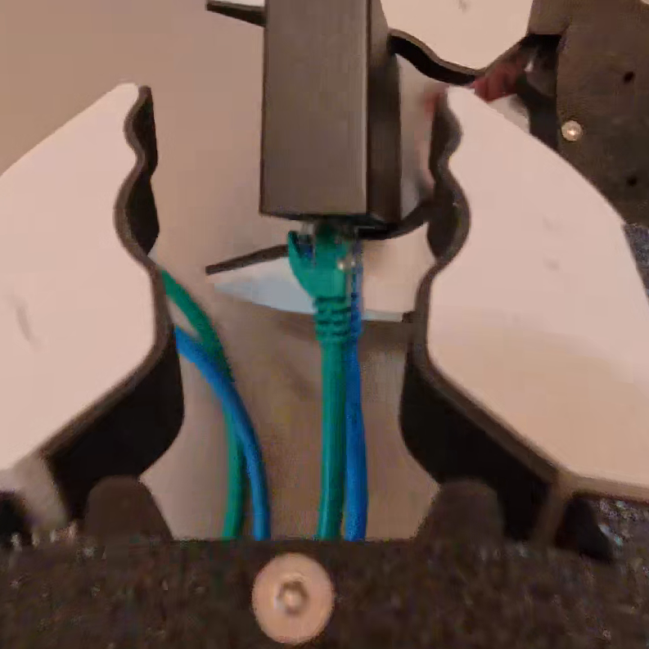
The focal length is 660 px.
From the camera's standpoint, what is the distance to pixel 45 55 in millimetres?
252

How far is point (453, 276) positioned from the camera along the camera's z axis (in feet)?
0.275

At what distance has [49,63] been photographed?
0.826ft

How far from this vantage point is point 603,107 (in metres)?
0.178

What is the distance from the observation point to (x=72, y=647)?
5.4 centimetres

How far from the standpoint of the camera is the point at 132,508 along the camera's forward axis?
6.4 centimetres
